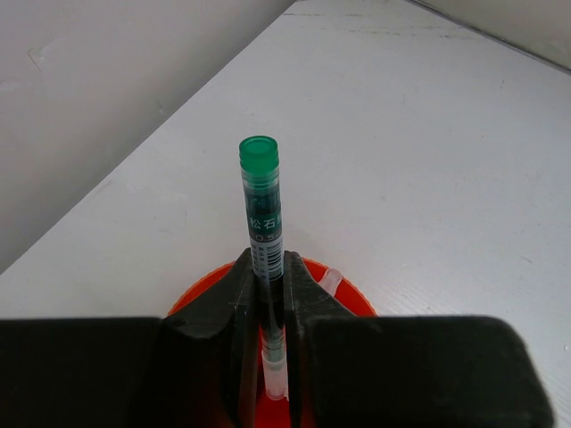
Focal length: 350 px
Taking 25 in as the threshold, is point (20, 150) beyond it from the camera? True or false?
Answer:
False
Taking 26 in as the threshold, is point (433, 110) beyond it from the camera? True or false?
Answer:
False
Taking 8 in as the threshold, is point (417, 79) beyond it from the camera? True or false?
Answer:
True
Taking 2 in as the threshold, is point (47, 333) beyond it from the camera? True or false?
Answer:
False
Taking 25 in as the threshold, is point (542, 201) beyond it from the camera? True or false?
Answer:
False
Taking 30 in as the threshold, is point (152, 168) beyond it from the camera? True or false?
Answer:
False
